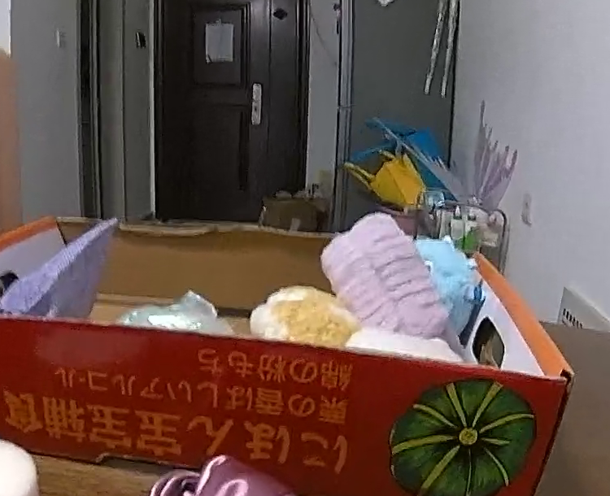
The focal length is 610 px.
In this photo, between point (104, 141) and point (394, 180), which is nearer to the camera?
point (394, 180)

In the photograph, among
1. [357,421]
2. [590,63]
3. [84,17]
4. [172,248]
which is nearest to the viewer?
[357,421]

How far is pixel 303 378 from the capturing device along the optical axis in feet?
0.73

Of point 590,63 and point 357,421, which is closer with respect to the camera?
point 357,421

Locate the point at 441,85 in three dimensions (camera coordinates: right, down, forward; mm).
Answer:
(680, -820, 2876)

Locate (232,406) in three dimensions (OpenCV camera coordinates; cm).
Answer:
(-2.8, 6.2, 22.9)

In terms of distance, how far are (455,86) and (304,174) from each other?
2.06m

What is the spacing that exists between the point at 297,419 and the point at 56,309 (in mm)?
162

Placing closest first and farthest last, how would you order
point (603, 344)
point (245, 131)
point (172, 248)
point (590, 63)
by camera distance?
point (172, 248) → point (603, 344) → point (590, 63) → point (245, 131)

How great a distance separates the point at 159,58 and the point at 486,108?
10.041ft

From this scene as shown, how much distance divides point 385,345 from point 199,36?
183.15 inches

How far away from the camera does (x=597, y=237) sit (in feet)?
4.16

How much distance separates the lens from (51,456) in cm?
24.6

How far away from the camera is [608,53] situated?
1208mm

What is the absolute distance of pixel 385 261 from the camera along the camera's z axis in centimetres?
34.8

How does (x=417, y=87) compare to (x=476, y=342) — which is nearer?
(x=476, y=342)

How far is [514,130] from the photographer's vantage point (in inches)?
75.75

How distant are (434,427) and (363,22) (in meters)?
2.86

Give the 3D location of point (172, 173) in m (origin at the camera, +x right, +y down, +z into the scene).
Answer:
(-1.029, -0.615, 4.764)

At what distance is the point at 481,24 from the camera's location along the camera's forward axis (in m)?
2.35

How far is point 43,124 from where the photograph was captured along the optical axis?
2832mm

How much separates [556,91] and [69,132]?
255.1cm

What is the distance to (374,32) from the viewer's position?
2.83 m
